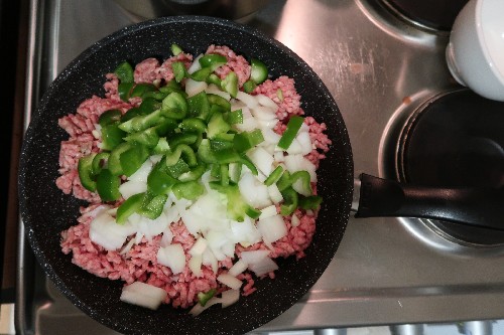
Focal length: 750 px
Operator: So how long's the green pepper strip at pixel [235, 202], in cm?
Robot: At its longest, the green pepper strip at pixel [235, 202] measures roughly 4.2 centimeters.
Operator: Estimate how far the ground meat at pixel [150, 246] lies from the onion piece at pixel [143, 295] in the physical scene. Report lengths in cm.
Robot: A string stretched from the onion piece at pixel [143, 295] to the ground meat at pixel [150, 246] would measure 3.7 centimeters.
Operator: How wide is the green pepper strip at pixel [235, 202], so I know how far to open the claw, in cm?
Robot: The green pepper strip at pixel [235, 202] is approximately 1.6 centimeters in width.
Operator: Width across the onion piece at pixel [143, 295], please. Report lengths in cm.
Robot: From the image, the width of the onion piece at pixel [143, 295] is estimated at 1.8 centimeters.
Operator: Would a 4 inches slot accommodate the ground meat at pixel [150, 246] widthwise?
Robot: no
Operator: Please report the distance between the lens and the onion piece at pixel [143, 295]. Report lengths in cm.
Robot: Looking through the camera, the onion piece at pixel [143, 295] is about 57.6 centimeters away.
